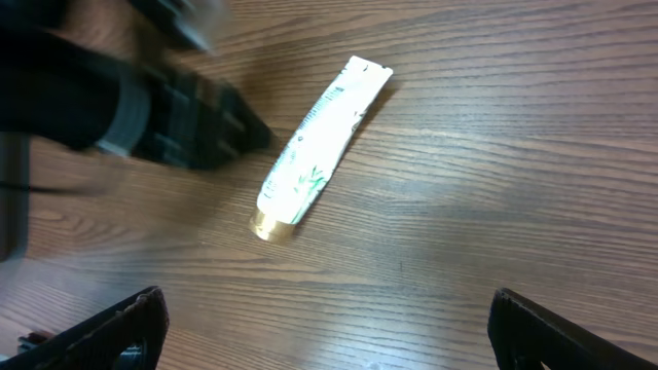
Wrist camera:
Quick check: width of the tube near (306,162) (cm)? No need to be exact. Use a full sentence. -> The width of the tube near (306,162) is 5 centimeters.
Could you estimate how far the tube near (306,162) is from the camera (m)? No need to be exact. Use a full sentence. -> The tube near (306,162) has a depth from the camera of 0.33 meters.
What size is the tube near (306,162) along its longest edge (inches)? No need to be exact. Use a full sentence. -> The longest measurement of the tube near (306,162) is around 8 inches.
